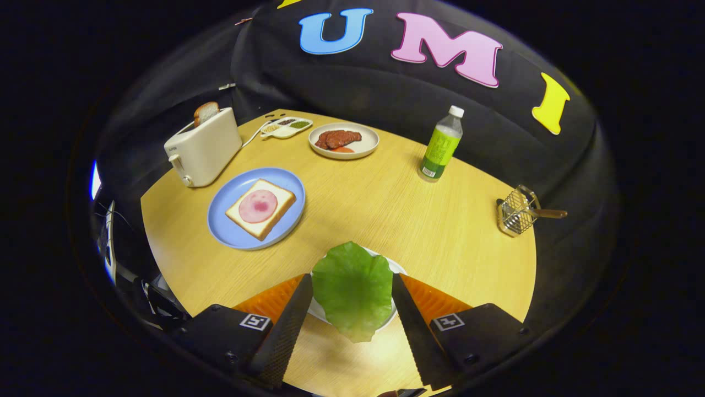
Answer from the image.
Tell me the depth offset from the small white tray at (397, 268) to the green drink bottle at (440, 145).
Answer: Close to 0.090 m.
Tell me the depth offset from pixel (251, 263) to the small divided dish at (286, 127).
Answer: Close to 0.301 m.
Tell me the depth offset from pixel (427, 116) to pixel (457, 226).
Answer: Close to -0.198 m.
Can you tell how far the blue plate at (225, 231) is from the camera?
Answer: It's roughly 0.260 m from the lens.
